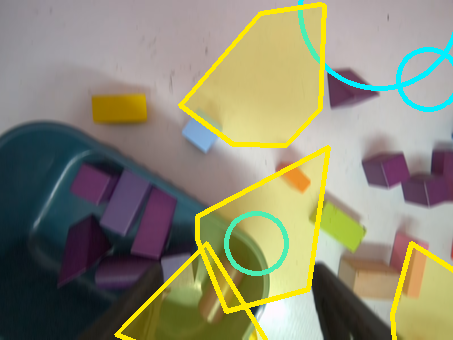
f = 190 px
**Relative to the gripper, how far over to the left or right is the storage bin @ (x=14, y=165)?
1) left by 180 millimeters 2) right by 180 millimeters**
1) left by 180 millimeters

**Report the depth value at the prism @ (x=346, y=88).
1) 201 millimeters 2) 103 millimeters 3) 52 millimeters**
1) 201 millimeters

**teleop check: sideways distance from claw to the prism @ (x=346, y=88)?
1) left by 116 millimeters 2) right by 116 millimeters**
2) right by 116 millimeters

